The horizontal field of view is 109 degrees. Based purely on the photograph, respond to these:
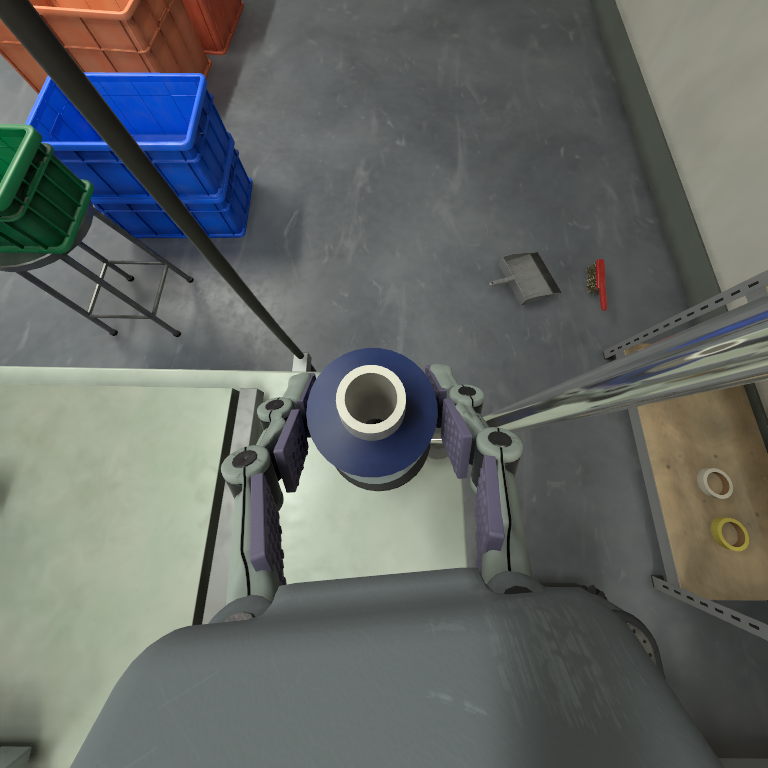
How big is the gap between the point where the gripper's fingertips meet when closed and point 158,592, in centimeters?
32.3

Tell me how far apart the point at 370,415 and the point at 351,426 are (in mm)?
109

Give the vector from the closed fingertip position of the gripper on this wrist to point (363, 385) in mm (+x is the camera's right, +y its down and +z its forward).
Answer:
(-3, -8, -29)

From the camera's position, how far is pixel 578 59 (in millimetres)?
1762

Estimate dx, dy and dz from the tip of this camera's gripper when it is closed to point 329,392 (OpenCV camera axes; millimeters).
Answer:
(-17, -6, -28)

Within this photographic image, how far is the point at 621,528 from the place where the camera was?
1.02 meters

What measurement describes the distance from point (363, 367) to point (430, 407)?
34 millimetres

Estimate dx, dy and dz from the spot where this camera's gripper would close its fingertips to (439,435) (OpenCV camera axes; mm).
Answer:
(58, 40, 120)

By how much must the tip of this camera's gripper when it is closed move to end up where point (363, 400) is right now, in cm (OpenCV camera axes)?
(-0.5, -0.1, -0.1)

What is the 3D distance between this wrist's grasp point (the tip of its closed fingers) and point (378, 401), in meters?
0.008

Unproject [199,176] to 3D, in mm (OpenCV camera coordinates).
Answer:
(-724, -814, 1073)

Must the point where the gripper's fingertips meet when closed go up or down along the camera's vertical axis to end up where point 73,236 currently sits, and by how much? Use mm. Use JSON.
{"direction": "up", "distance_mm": 423}

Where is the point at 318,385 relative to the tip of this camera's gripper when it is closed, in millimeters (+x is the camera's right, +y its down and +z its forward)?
(-22, -8, -25)

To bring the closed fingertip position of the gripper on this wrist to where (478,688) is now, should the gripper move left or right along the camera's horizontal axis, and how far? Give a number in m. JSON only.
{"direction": "right", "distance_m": 0.018}

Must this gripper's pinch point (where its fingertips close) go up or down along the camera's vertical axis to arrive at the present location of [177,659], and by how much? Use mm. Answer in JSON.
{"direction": "down", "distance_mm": 29}

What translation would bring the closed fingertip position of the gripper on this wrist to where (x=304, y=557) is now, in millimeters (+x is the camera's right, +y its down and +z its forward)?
(-81, 181, 160)

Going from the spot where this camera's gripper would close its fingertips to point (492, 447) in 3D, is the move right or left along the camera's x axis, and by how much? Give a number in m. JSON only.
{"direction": "right", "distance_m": 0.042}

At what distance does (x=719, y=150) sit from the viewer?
1180 mm

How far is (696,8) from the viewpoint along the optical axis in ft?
4.19

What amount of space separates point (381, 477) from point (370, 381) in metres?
0.04
